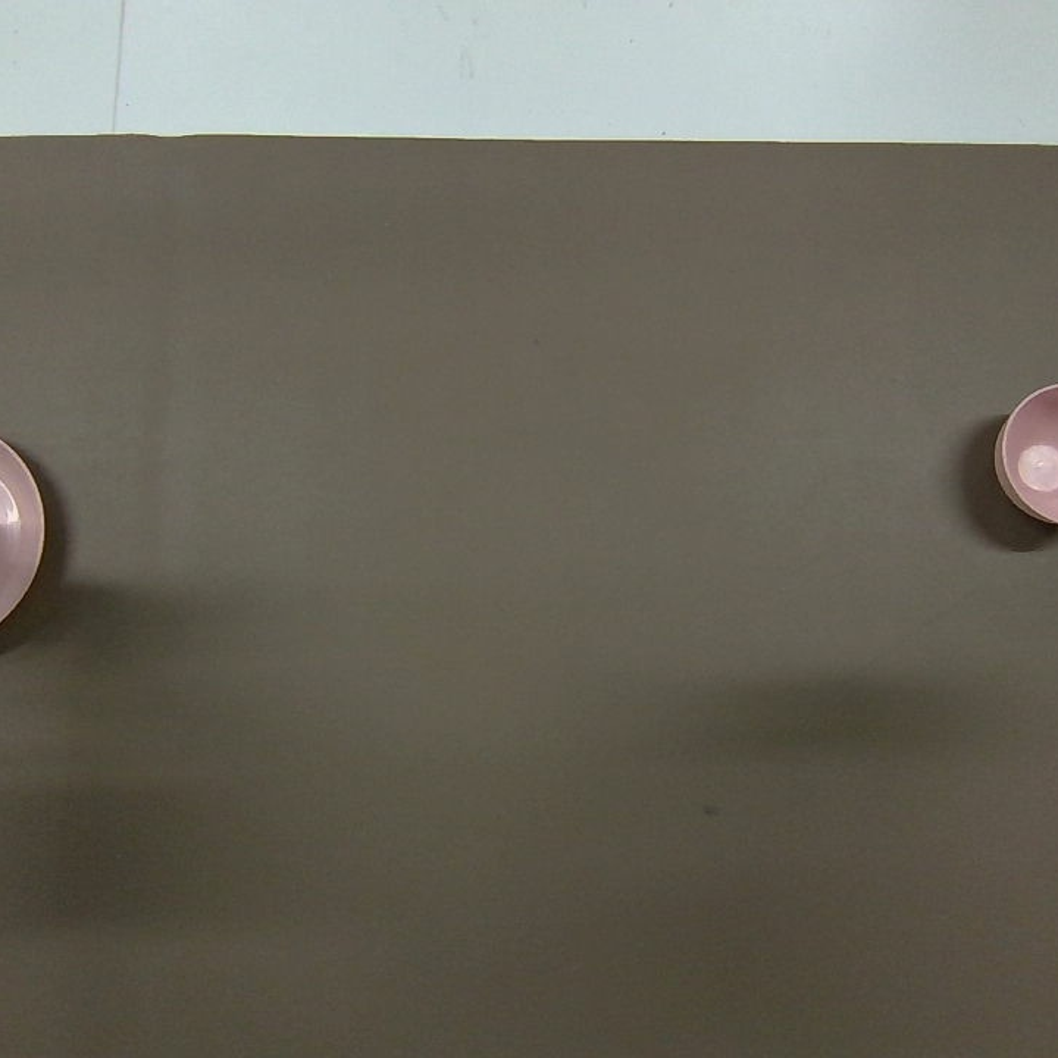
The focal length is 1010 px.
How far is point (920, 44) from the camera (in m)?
0.96
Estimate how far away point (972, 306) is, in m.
0.91
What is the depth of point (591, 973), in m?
0.83
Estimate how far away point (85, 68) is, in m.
0.94
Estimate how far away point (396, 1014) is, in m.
0.82
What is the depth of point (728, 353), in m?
0.90
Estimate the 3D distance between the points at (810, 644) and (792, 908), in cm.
22.2
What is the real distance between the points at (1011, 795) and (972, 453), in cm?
29.7
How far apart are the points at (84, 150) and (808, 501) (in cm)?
73.3
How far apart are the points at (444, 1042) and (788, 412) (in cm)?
60.7
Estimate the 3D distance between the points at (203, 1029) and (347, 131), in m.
0.79
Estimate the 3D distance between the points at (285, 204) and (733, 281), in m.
0.42
